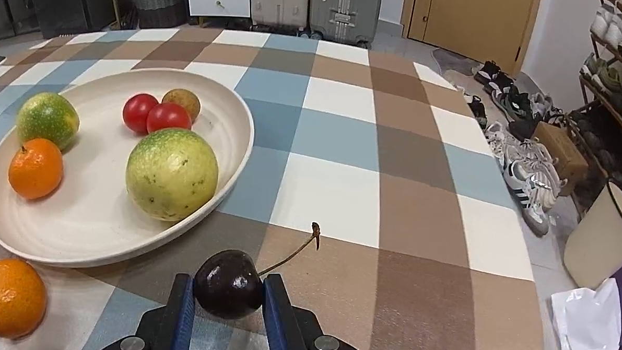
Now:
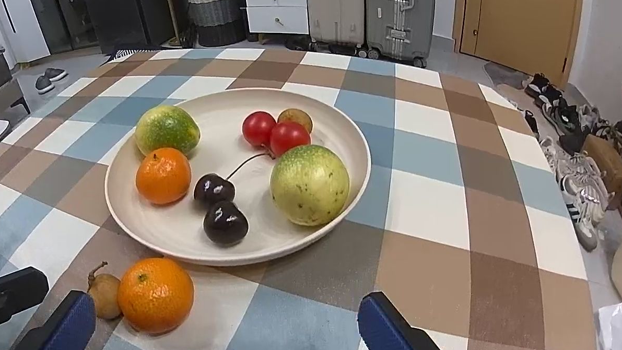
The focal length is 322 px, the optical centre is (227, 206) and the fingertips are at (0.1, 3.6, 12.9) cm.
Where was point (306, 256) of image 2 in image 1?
[170, 255]
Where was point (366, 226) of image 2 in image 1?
[245, 220]
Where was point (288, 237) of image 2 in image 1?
[150, 234]
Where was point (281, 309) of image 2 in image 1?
[134, 314]
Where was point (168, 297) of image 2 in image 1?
[11, 302]
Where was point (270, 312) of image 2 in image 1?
[122, 318]
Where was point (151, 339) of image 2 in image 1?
[11, 344]
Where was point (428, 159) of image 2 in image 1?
[339, 141]
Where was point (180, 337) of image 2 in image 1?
[36, 343]
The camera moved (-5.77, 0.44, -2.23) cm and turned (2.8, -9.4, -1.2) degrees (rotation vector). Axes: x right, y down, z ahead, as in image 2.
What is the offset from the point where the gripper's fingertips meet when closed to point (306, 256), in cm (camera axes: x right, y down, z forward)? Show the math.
In image 1: (170, 255)
Lens distortion: small
Without the rotation = (170, 255) rotated by (-2.8, 9.4, 1.2) degrees = (222, 270)
Disparity in x = 222 - 306 = -84 px
Pixels from centre = 222 - 227 = -5 px
Depth = (focal length * move right - pixels from centre * move ahead) / disparity = (322 * (-5.77) - (-5) * (-2.23)) / (-84) = (-1857.94 - 11.15) / (-84) = -1869.09 / (-84) = 22.3 cm
Right of the camera: about 5.6 cm
Down from the camera: about 3.6 cm
Offset = (right, down, depth) - fingertips = (5.6, 3.6, 22.3) - (0.1, 3.6, 12.9) = (5.5, 0.0, 9.4) cm
Between the fingers? no
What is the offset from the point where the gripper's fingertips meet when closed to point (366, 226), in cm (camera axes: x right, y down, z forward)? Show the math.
In image 1: (245, 220)
Lens distortion: too large to triangulate
Depth by eye: about 22.3 cm
Right of the camera: about 10.3 cm
Down from the camera: about 1.5 cm
Offset = (right, down, depth) - fingertips = (10.3, 1.5, 22.3) - (0.1, 3.6, 12.9) = (10.2, -2.1, 9.4) cm
Between the fingers? no
